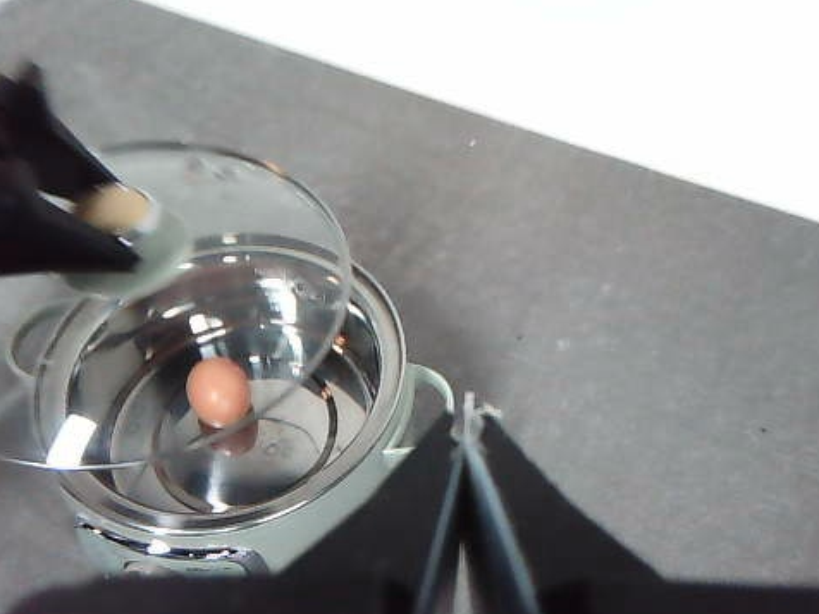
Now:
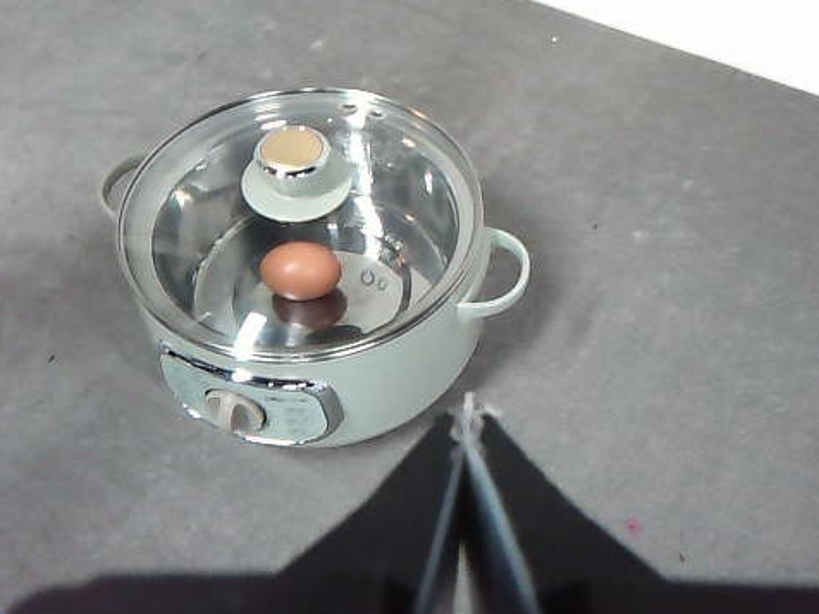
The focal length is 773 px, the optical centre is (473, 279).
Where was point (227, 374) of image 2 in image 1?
[145, 546]
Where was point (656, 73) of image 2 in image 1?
[571, 174]
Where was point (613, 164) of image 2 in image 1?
[534, 270]
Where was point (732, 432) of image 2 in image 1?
[660, 547]
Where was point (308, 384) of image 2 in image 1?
[231, 551]
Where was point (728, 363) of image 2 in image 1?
[653, 474]
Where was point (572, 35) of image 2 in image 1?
[489, 138]
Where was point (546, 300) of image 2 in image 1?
hidden
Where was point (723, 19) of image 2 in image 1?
[631, 122]
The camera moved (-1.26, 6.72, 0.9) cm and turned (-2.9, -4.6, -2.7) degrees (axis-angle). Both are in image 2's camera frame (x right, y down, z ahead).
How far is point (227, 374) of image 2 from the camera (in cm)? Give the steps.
Match in image 1: (145, 546)
Lens distortion: small
With the camera's turn undone = (145, 546) rotated by (2.9, 4.6, 2.7) degrees = (210, 482)
Disparity in y = 482 - 374 = 108 px
Pixels from centre = 482 - 279 = 203 px
Depth = (focal length × move down - pixels from centre × move ahead) / disparity = (773 × 6.72 - 203 × 0.9) / 108 = (5194.56 - 182.7) / 108 = 5011.86 / 108 = 46.4 cm
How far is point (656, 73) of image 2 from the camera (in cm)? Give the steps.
Match in image 1: (571, 174)
Lens distortion: small
With the camera's turn undone = (571, 174) rotated by (2.9, 4.6, 2.7) degrees = (642, 138)
Disparity in y = 138 - 73 = 65 px
Pixels from centre = 138 - 279 = -141 px
Depth = (focal length × move down - pixels from centre × move ahead) / disparity = (773 × 6.72 - (-141) × 0.9) / 65 = (5194.56 - (-126.9)) / 65 = 5321.46 / 65 = 81.9 cm
